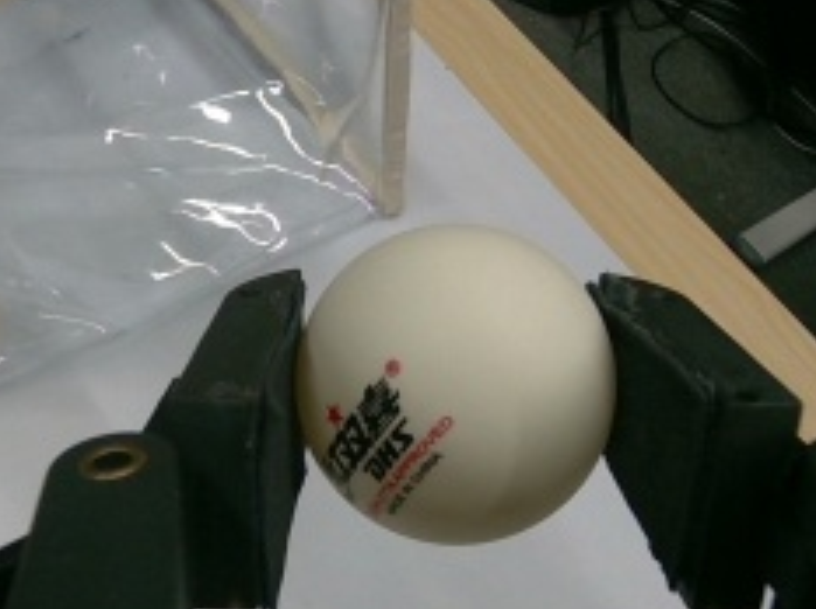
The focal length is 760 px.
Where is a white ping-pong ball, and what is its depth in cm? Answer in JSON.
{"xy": [453, 362], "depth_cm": 7.5}
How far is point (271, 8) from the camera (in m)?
0.434
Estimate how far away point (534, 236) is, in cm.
39.7
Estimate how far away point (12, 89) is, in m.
0.360
